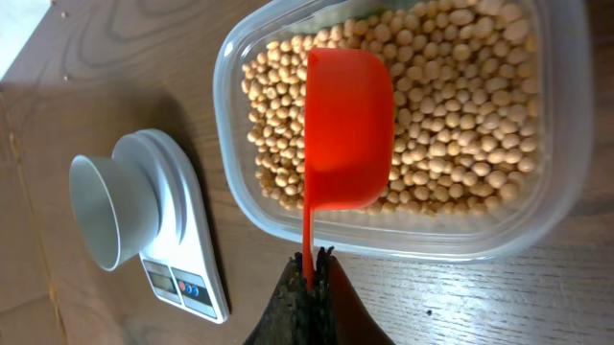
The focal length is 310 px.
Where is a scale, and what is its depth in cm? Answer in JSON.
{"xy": [177, 259], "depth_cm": 35.0}
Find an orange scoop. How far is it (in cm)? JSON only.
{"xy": [348, 99], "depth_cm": 9.7}
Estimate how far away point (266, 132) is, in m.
0.181
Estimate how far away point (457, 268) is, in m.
0.185
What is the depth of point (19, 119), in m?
0.767
